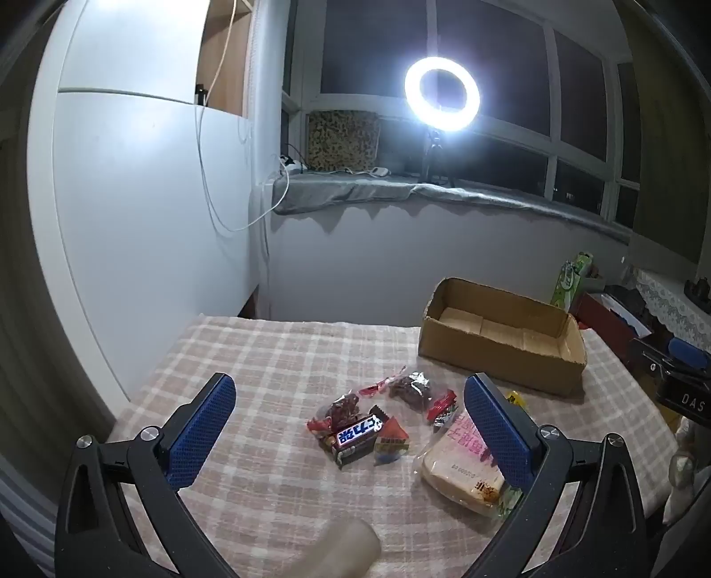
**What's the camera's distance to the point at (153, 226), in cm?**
32 centimetres.

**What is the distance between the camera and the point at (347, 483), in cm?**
21 centimetres.

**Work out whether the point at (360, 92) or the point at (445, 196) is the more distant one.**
The point at (360, 92).

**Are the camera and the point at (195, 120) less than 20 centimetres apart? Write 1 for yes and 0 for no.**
0

